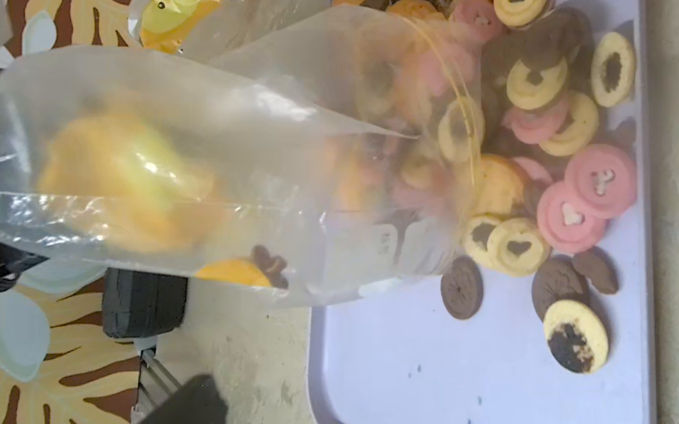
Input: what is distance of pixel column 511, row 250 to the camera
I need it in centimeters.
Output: Roughly 23.7 centimeters.
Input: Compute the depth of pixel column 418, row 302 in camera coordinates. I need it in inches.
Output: Depth: 12.6 inches.
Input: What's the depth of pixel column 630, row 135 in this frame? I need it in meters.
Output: Roughly 0.196 meters.
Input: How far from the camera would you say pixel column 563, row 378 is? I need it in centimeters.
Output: 23.0 centimeters or so.
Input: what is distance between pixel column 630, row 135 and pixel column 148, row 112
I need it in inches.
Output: I'd say 7.3 inches.
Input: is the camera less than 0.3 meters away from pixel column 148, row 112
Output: yes
